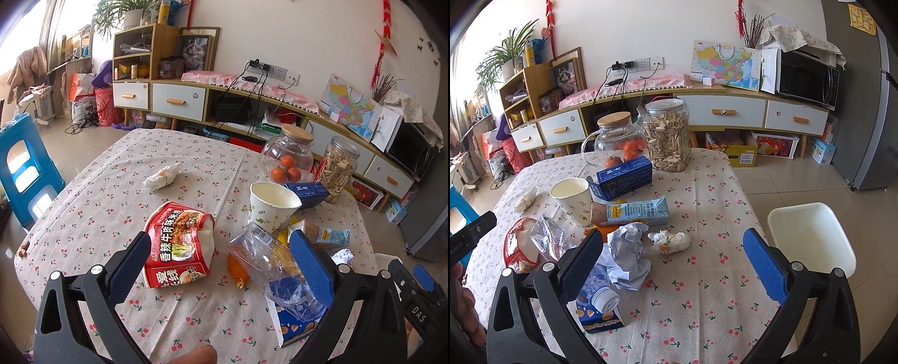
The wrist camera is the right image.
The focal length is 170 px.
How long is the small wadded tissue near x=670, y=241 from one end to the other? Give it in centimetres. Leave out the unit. 5.5
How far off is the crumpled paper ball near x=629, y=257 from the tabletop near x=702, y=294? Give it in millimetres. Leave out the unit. 107
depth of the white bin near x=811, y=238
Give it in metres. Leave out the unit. 0.378
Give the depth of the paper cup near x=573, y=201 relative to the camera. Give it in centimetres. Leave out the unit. 24.8
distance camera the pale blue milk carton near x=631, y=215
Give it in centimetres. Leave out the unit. 24.0
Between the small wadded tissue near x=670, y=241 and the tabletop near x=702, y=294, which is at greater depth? small wadded tissue
